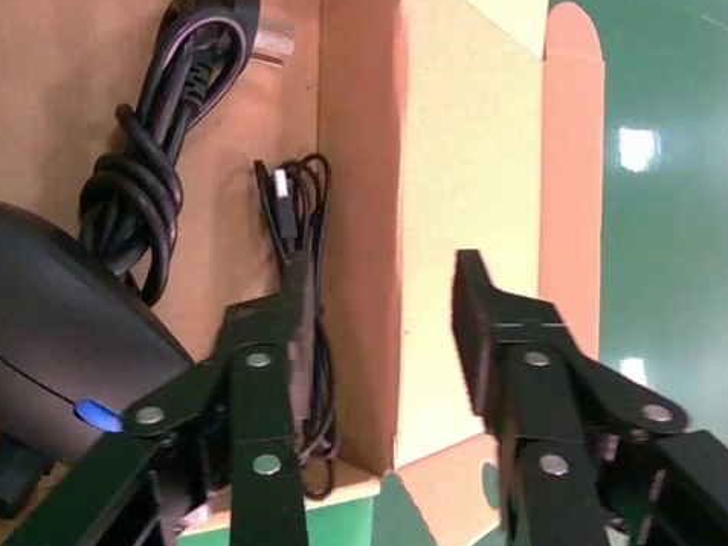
Question: Estimate depth: the black mouse seen at (8, 331). (Unit: meters)
Answer: about 0.19 m

Question: Estimate the depth separation of point (664, 40) relative to point (196, 260). (Unit: meters)
Answer: about 0.25 m

Question: how far between point (600, 325) and the black mouse seen at (8, 331)
(Unit: meters)
Answer: about 0.39 m

Question: Depth of point (193, 127) from the viewer in meters?
Answer: about 0.25 m

Question: What's the z-distance of point (371, 287) from the camera in meters?
Answer: about 0.29 m

Question: How far is point (600, 325) from me, looking through this camera in meters?
Answer: about 0.47 m

Question: Which is the closer of the two, point (672, 32) or point (341, 281)?
Answer: point (341, 281)

